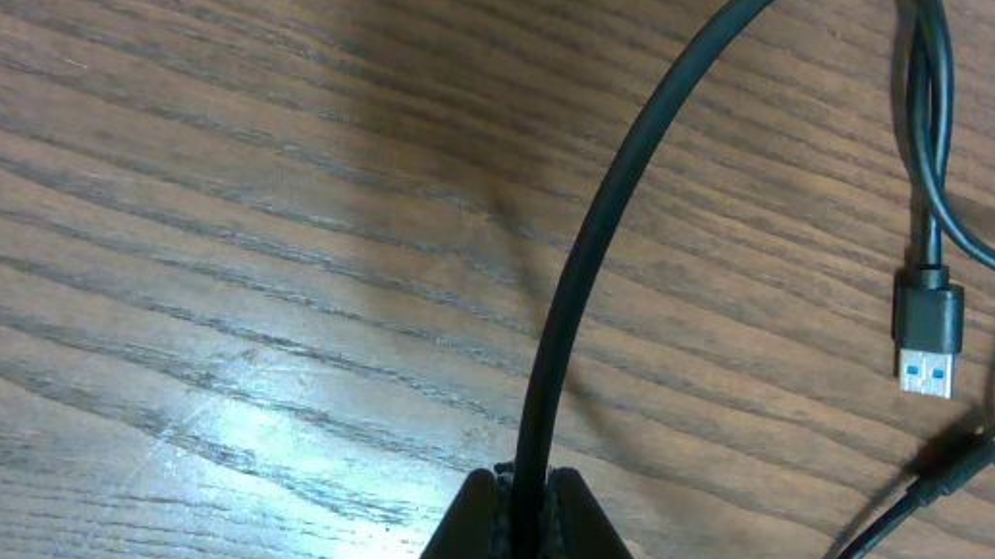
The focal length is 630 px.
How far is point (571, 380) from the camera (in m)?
0.157
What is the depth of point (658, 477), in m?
0.167
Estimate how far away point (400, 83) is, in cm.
13.5
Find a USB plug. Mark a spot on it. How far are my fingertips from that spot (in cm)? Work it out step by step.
Where the fingertips would meet: at (517, 505), depth ≈ 9.5 cm
USB plug: at (928, 330), depth ≈ 16.5 cm
Ahead = object depth − fingertip depth = 16.5 − 9.5 = 7.0 cm
Right of the fingertips ≈ 10.9 cm
Down from the fingertips ≈ -2.1 cm
Total distance = √(ahead² + right² + down²) = √(7.0² + 10.9² + (-2.1)²) = 13.1 cm
